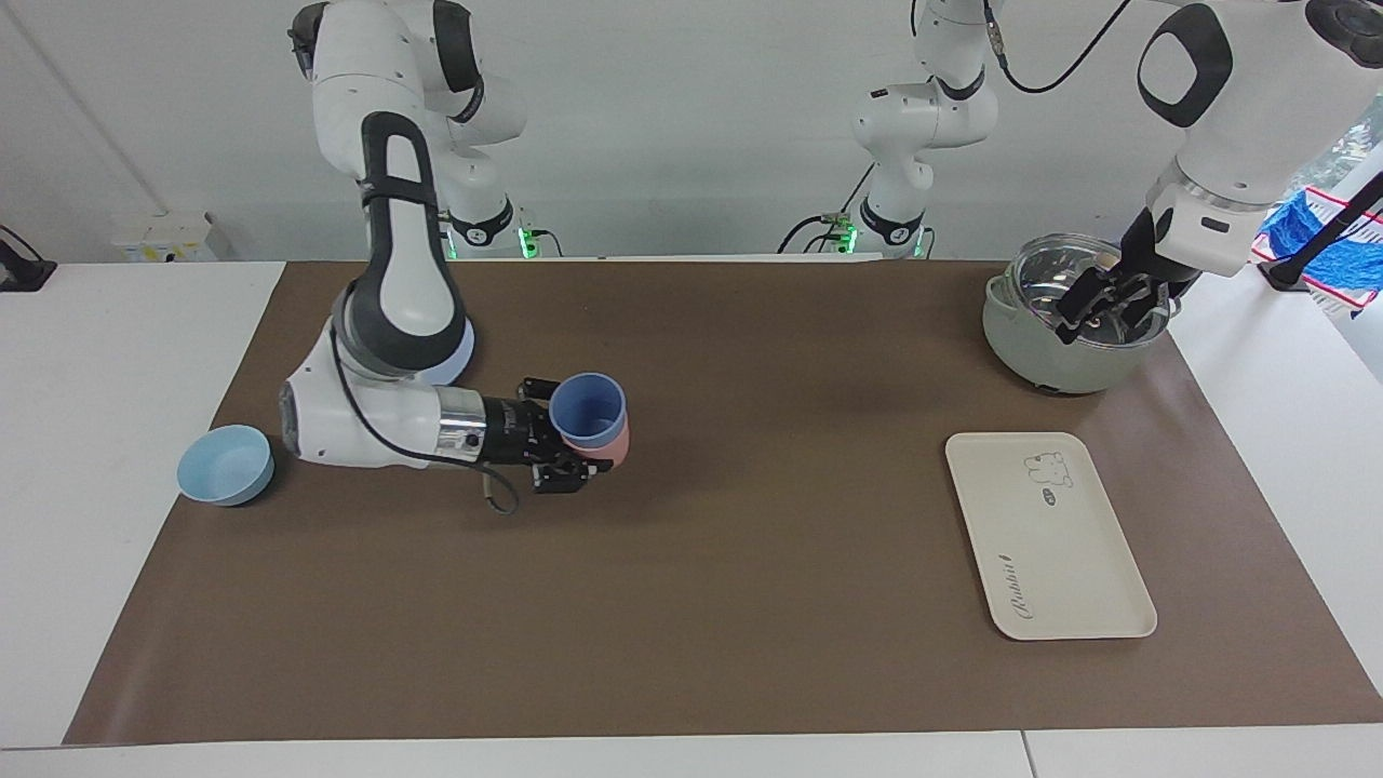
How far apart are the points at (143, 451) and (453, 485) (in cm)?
47.5
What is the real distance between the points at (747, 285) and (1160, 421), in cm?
70.8
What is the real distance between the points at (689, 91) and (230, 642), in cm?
143.7
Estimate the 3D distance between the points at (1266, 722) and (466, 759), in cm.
96.1
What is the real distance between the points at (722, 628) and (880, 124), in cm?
84.3
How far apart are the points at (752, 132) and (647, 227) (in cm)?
42.1
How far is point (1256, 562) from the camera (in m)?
0.928
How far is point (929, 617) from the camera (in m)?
0.871
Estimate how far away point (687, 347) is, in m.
1.132
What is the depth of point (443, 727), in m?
0.785
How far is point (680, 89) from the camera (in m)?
1.623
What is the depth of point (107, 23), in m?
1.429
